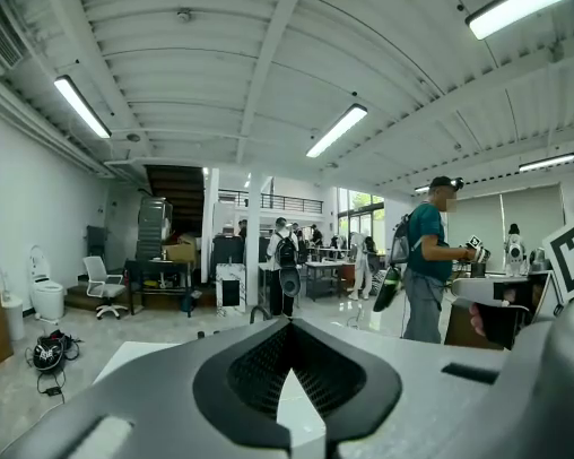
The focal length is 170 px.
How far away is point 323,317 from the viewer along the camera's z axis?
2.590 meters

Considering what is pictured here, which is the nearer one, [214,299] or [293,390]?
[293,390]

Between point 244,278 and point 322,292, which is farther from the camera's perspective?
point 322,292

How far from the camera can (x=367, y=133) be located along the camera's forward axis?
7.483 ft

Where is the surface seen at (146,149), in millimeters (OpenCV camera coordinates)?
(-2424, -1391, 2348)

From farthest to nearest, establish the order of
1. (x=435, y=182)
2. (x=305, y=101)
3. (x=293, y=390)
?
(x=305, y=101), (x=435, y=182), (x=293, y=390)

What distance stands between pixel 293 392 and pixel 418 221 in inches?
48.37

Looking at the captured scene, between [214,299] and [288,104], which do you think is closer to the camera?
[288,104]

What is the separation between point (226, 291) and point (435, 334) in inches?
102.16

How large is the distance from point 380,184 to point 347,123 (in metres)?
3.372

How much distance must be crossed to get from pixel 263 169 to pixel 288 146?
774mm

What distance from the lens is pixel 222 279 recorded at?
2.497 metres

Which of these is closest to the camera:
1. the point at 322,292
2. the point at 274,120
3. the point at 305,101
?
the point at 305,101

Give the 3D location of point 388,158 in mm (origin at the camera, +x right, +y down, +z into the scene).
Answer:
(1998, -1430, 2973)

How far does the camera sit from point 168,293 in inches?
92.69

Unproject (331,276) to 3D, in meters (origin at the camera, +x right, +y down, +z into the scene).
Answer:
(1.066, 1.122, 3.908)

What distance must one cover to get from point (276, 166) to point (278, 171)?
10.7cm

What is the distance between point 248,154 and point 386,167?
2.961 meters

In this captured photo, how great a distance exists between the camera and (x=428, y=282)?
2.940ft

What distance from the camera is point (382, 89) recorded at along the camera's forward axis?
142.4cm

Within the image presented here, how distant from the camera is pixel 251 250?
312.1 cm

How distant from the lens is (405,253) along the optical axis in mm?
1086

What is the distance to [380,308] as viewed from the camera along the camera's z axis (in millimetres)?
1159
